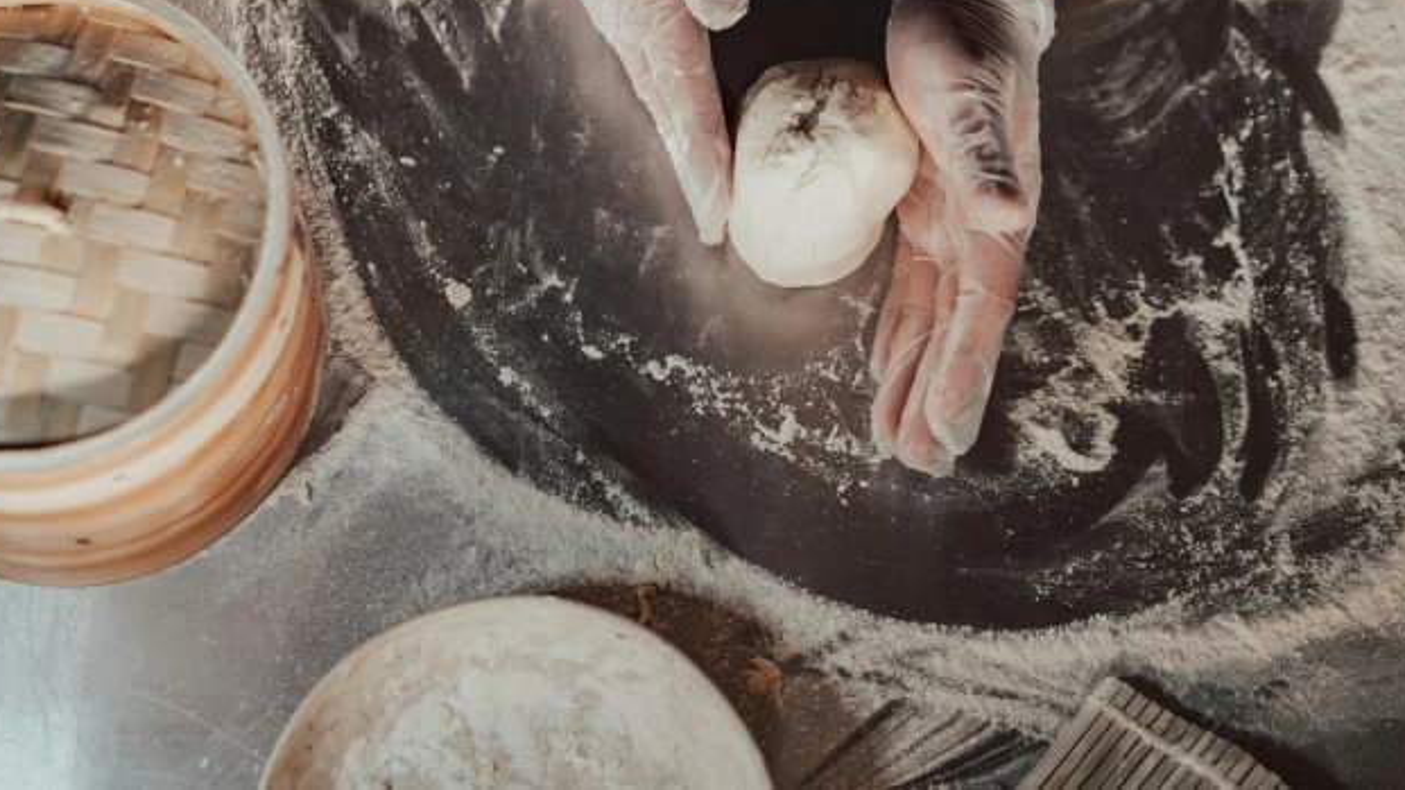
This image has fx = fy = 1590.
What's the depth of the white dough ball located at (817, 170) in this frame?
0.574 meters.
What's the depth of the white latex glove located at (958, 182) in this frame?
0.575 meters.
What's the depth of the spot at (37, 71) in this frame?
0.482 meters.
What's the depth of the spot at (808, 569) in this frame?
0.596 meters.
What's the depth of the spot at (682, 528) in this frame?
0.597 meters.
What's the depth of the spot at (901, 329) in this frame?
0.612 meters.
